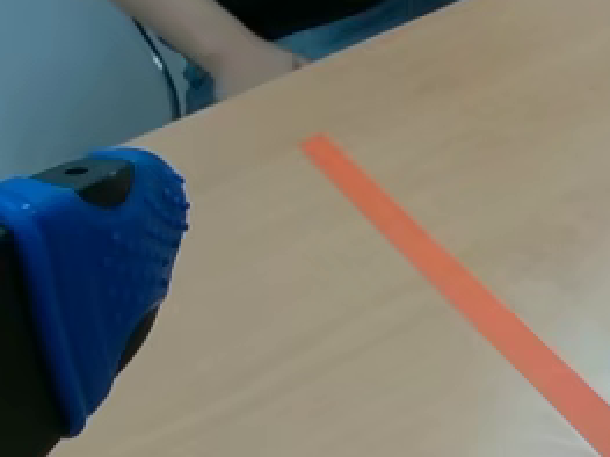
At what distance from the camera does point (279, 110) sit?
0.65 metres

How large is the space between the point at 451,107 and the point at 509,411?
0.25m

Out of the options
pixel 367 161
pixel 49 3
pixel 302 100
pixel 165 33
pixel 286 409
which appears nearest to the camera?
pixel 286 409

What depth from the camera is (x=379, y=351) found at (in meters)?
0.45

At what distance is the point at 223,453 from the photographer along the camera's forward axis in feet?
1.41

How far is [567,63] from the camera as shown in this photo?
1.997ft

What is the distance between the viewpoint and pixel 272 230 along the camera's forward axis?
54.5cm

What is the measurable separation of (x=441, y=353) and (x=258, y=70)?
48.6 centimetres

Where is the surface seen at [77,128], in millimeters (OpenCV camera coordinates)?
(-262, -119, 1114)

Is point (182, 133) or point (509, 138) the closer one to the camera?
point (509, 138)

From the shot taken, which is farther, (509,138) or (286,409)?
(509,138)

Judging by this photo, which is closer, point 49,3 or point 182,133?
point 182,133

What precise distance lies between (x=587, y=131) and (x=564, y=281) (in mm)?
132

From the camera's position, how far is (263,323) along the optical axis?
19.15 inches

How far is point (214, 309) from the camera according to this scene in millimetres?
504

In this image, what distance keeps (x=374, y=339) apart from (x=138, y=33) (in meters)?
0.76

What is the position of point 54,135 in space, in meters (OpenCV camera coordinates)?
(-0.283, -0.109, 1.096)

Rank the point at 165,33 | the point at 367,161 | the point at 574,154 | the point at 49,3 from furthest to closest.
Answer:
the point at 49,3, the point at 165,33, the point at 367,161, the point at 574,154

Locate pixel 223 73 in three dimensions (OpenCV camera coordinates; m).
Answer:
(-0.075, -0.147, 0.873)

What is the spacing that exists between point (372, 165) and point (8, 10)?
595mm

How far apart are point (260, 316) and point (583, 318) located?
0.546 ft

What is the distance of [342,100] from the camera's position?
63.6cm

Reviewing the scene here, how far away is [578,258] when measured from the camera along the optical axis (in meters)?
0.46
